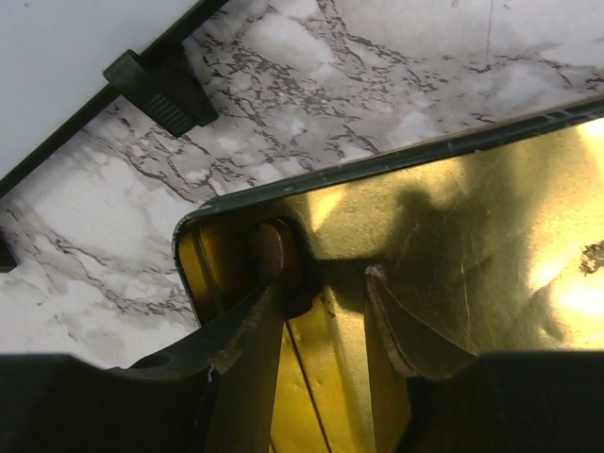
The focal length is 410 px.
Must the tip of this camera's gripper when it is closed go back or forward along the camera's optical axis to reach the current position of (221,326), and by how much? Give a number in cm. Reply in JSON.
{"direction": "back", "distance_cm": 5.3}

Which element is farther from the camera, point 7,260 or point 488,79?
point 7,260

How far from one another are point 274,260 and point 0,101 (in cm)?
10.9

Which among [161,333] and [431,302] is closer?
[431,302]

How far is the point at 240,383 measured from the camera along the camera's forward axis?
0.256 feet

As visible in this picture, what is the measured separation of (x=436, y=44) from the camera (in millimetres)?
131

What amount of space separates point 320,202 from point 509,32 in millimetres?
85

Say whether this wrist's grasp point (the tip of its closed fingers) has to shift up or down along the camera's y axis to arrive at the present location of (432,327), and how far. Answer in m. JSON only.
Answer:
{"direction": "down", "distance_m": 0.018}

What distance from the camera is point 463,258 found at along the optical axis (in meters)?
0.14

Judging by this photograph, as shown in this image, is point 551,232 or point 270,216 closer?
point 551,232

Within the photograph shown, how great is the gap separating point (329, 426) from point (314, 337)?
4.6cm

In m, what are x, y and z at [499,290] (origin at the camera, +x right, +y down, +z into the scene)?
(0.071, 0.023, 0.140)

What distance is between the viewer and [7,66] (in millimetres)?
140

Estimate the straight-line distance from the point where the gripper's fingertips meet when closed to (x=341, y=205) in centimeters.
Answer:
3.0

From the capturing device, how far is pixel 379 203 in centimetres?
14.9

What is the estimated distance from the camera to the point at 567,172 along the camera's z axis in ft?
0.40

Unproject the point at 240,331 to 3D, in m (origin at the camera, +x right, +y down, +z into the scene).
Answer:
(-0.013, 0.023, 0.092)

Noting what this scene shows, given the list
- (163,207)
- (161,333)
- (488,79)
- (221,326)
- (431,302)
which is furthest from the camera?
(161,333)

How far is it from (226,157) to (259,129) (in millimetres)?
19

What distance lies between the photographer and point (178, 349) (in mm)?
83

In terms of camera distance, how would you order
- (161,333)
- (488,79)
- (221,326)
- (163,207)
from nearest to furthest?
(221,326) < (488,79) < (163,207) < (161,333)

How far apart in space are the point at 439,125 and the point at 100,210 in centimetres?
16.1

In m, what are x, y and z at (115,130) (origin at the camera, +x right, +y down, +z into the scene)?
(-0.082, -0.042, 0.189)

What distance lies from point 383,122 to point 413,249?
0.05 m

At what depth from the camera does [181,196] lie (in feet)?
0.61

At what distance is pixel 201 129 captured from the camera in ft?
0.57

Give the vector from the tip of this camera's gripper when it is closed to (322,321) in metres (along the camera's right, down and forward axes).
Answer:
(0.001, 0.019, 0.021)
